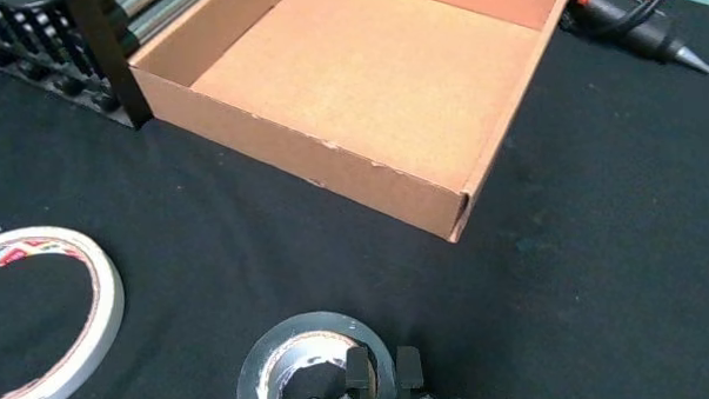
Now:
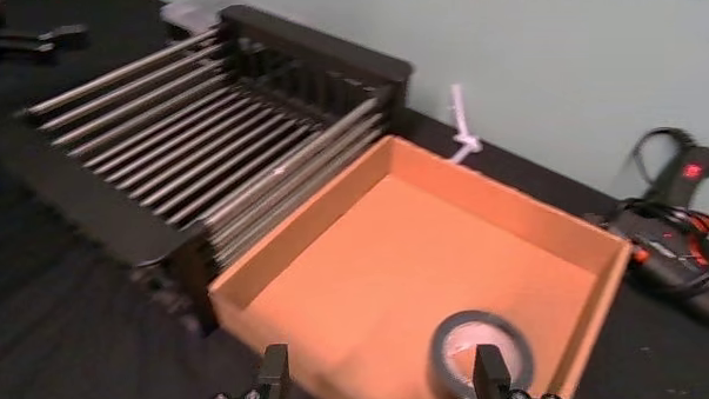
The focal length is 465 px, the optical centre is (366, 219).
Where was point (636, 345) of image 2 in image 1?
[583, 82]
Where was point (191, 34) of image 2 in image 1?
out of view
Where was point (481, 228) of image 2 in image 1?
[420, 3]
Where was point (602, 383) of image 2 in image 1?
[551, 115]
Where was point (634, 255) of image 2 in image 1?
out of view
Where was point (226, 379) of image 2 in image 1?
[167, 159]
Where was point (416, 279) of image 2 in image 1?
[357, 52]
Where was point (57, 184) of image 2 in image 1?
out of view
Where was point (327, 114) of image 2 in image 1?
out of view
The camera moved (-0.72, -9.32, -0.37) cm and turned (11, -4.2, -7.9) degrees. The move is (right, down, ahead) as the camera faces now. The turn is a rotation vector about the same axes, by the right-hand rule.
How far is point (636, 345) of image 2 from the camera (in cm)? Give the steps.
Match in image 1: (583, 82)
Lens distortion: small
With the camera's turn undone = (583, 82) rotated by (-11, 4.2, 7.9) degrees = (629, 205)
Disparity in y = 205 - 345 = -140 px
Pixels from centre = 205 - 219 = -14 px
Depth = (focal length * move down - pixels from centre * move ahead) / disparity = (465 * (-9.32) - (-14) * (-0.37)) / (-140) = (-4333.8 - 5.18) / (-140) = -4338.98 / (-140) = 31.0 cm
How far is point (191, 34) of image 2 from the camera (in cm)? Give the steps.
Match in image 1: out of view, so can't triangulate
Depth: about 51.8 cm
